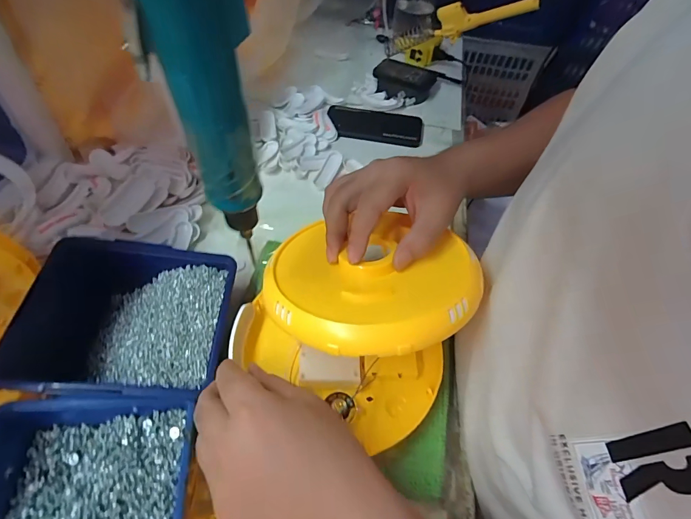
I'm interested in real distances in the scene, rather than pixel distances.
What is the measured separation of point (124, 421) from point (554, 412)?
12.53 inches

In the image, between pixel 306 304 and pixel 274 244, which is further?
pixel 274 244

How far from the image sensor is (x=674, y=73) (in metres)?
0.228

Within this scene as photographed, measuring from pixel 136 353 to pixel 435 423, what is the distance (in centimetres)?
27.4

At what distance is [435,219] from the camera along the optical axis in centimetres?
30.8

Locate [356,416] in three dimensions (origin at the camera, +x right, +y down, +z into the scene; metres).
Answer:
(0.010, 0.136, 0.320)

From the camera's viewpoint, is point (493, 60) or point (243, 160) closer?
point (243, 160)

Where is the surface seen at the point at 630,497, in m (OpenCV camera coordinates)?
(0.131, 0.109, 0.169)

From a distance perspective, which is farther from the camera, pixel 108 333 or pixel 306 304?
pixel 108 333

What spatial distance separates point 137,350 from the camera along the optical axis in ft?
1.082

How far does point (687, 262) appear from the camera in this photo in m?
0.165

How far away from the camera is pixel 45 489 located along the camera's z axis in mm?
275

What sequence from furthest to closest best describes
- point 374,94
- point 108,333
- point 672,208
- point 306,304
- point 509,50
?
point 509,50
point 374,94
point 108,333
point 306,304
point 672,208

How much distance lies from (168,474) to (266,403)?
0.411 feet

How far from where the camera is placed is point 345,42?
783 mm

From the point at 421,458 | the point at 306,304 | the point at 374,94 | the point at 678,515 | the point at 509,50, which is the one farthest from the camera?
the point at 509,50

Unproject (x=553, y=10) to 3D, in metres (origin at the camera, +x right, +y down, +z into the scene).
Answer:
(0.758, -0.909, 1.343)

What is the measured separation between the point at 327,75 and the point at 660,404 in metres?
0.711

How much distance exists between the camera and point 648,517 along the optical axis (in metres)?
0.160

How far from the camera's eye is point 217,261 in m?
0.379

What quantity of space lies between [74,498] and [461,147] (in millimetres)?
430

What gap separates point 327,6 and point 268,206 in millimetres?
612

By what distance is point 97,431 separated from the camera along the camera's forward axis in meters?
0.301
